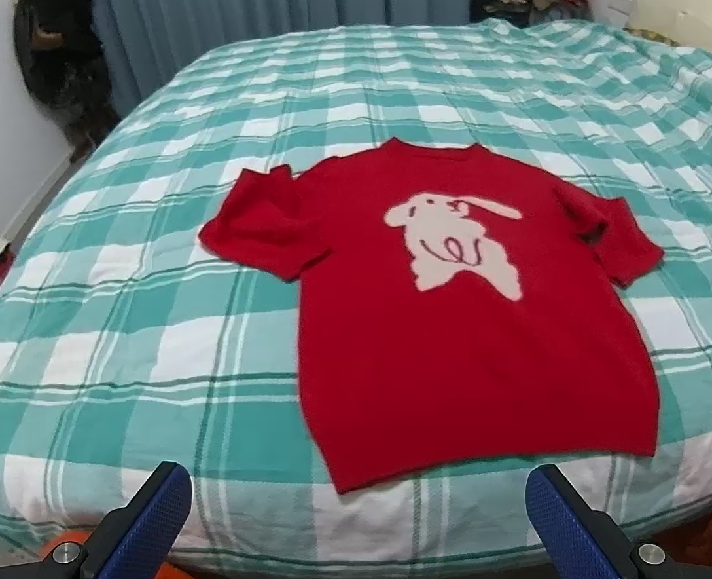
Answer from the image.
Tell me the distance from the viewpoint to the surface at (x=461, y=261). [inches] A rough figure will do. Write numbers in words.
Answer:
sixteen inches
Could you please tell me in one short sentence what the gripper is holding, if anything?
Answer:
The gripper isn't holding anything.
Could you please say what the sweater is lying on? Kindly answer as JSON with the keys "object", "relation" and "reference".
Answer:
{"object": "sweater", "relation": "on", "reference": "bed"}
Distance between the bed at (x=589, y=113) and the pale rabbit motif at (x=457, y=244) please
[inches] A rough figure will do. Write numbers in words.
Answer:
twenty-five inches
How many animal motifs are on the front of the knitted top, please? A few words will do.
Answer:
One animal motif
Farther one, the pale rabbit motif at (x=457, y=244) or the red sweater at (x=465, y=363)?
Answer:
the pale rabbit motif
